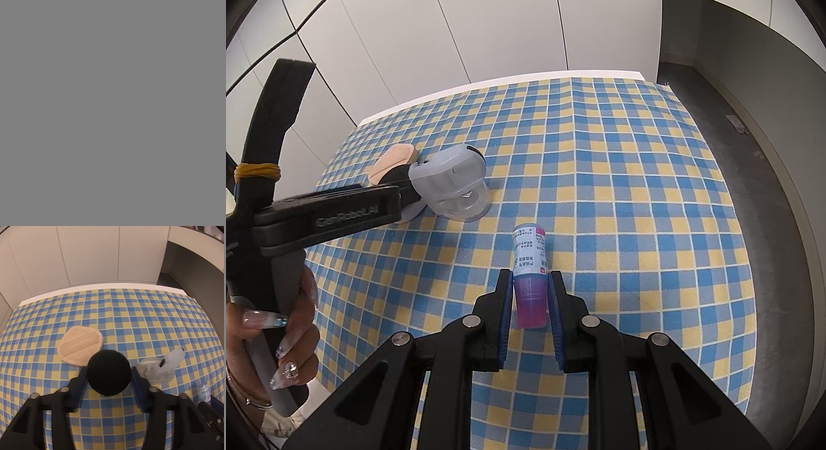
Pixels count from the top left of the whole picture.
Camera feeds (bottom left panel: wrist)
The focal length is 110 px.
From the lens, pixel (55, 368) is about 5.0 in away.
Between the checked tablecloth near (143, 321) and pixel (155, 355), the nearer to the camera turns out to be pixel (155, 355).
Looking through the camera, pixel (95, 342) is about 5.2 in away.
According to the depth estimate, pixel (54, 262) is 25.4 in from the camera.
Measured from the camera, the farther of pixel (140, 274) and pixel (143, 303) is pixel (140, 274).
